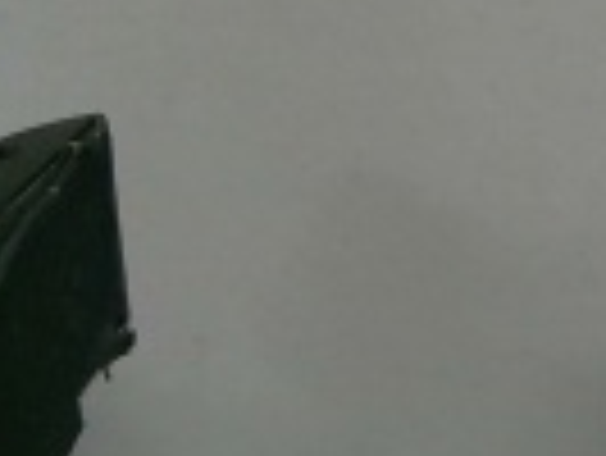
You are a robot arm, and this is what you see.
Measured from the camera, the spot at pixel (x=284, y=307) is 5.1 inches away.
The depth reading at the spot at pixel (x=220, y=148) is 5.5 inches.
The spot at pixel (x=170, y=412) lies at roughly 5.0 inches from the camera.
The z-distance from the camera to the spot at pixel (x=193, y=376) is 5.0 inches.
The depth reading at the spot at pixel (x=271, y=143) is 5.5 inches.
